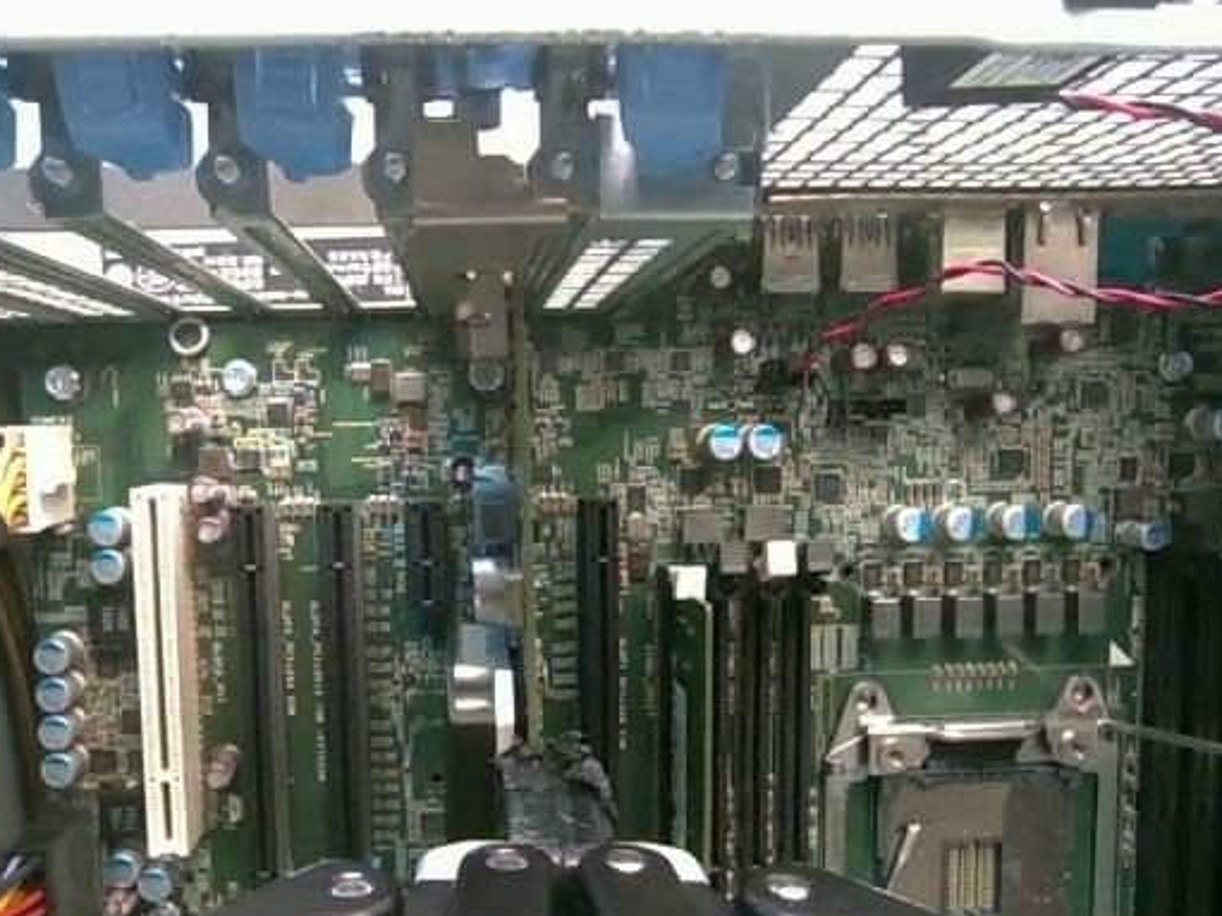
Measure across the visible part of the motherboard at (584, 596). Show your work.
Real size ≈ 27.5 cm
Edges: (36, 577), (1144, 616)
Size in pixels = √((1144 − 36)² + (616 − 577)²) = 1109 px
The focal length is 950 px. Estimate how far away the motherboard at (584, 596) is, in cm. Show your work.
Depth = focal length × real size / size in pixels = 950 × 27.5 / 1109 = 23.6 cm
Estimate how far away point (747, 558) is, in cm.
21.8
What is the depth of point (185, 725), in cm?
22.0
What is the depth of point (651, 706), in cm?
23.2
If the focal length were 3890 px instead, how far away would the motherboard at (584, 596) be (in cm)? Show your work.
Depth = focal length × real size / size in pixels = 3890 × 27.5 / 1109 = 96.5 cm
